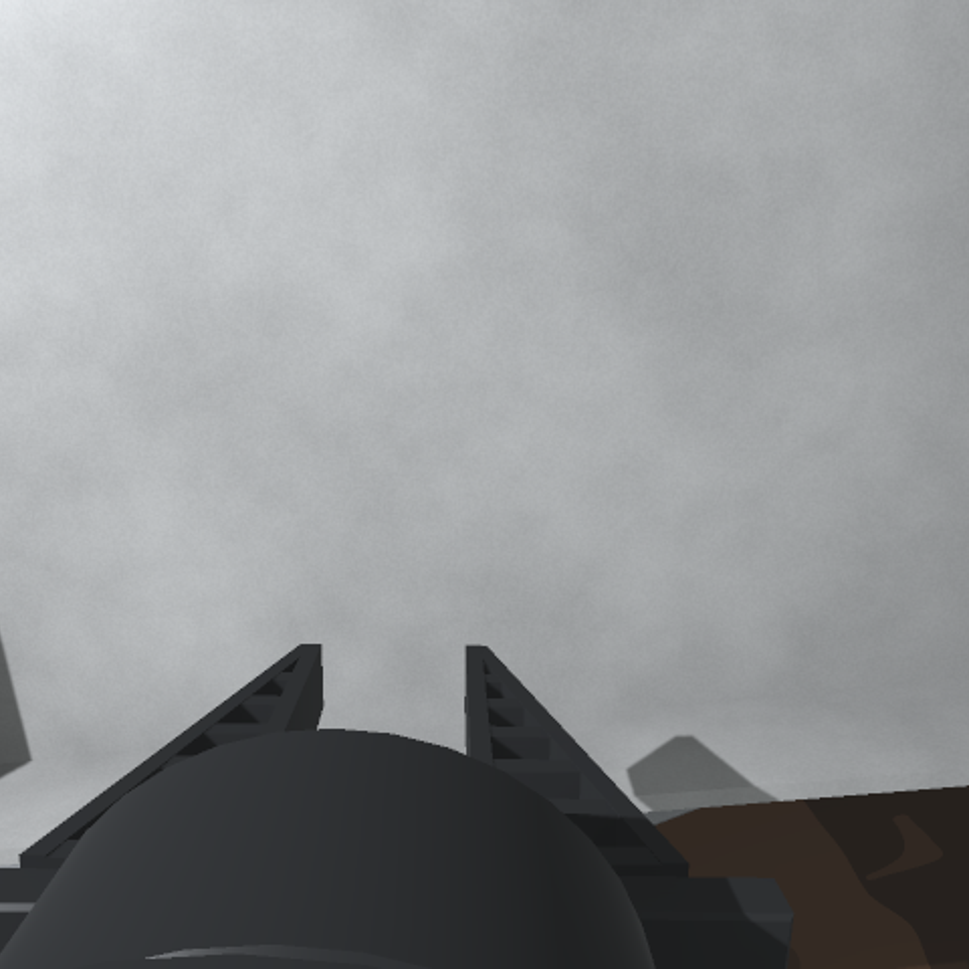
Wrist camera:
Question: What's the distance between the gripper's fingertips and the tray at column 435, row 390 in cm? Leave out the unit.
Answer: 7.4

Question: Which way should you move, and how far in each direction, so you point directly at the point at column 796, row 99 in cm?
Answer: right by 8.6; up by 11.1

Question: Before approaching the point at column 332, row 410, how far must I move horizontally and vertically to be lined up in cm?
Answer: left by 1.9; up by 4.1

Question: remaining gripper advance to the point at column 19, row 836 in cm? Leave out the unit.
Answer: 2.7

